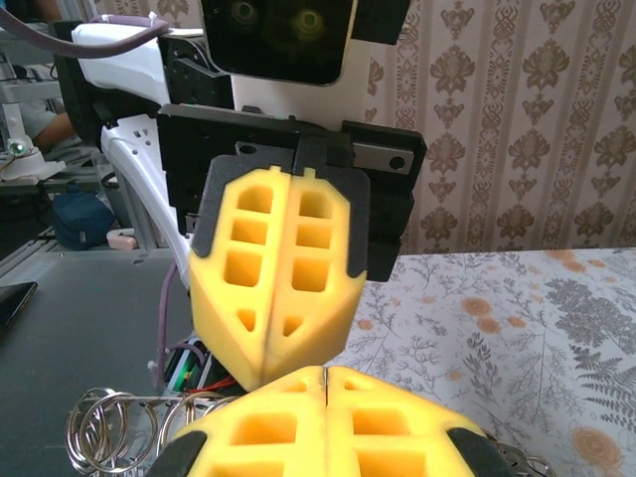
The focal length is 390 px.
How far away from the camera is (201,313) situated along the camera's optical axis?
0.355 ft

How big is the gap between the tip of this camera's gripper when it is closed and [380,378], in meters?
0.389

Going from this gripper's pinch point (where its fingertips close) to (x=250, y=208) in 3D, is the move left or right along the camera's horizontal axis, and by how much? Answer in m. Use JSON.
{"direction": "left", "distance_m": 0.024}

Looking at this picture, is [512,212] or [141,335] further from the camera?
[512,212]

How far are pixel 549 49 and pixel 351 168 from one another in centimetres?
61.6

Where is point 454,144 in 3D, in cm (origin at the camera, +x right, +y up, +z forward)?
(22.8, 15.9, 65.9)

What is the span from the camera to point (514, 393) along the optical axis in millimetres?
423

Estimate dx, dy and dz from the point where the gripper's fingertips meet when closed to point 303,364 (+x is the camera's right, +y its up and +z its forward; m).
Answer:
(-0.006, 0.002, 0.011)

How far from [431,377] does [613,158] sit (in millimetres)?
522

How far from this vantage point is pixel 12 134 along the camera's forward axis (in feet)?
3.468

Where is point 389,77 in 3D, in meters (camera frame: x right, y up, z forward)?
(0.108, 0.255, 0.611)

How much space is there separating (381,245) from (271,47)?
0.301 feet

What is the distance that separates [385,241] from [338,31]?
0.089 m

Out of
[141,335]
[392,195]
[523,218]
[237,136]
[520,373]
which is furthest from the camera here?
[523,218]

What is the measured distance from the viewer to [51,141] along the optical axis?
4.166 ft

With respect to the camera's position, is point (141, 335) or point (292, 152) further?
point (141, 335)

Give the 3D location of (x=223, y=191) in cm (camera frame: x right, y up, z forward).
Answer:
(-3.0, 1.4, 11.9)

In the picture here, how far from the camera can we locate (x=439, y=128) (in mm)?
648

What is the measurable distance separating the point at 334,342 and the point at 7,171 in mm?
1310

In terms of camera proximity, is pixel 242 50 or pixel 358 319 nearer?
pixel 242 50

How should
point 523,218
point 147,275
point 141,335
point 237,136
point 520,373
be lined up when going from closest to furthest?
point 237,136, point 520,373, point 141,335, point 147,275, point 523,218

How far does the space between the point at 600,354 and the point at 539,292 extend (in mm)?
124

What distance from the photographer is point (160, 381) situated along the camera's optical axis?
0.468m

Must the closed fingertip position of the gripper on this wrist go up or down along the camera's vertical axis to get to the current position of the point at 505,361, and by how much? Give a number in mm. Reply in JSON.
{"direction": "down", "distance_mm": 112}

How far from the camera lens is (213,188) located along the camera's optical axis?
0.391 ft

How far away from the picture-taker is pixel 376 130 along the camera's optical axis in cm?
15.7

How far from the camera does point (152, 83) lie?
0.298 meters
